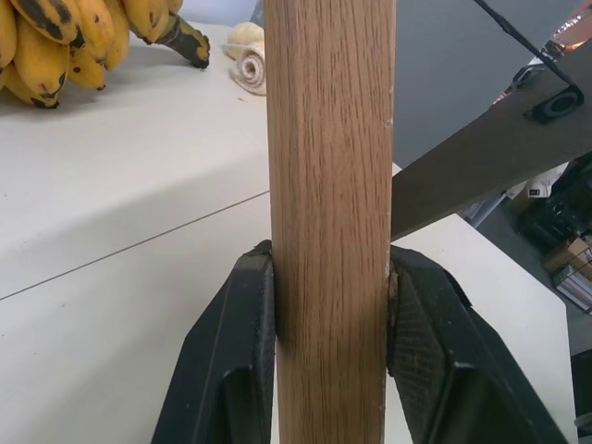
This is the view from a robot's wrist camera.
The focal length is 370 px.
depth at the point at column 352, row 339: 3.3 inches.
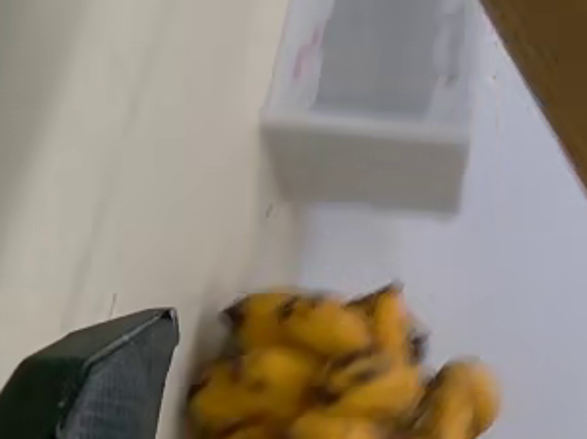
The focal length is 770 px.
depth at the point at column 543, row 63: 4.7 inches.
